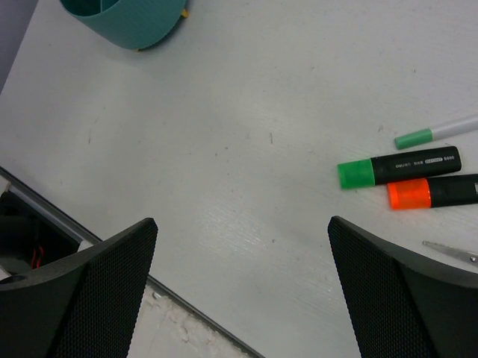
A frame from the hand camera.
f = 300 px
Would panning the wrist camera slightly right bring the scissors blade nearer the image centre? yes
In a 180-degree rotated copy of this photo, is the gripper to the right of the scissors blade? yes
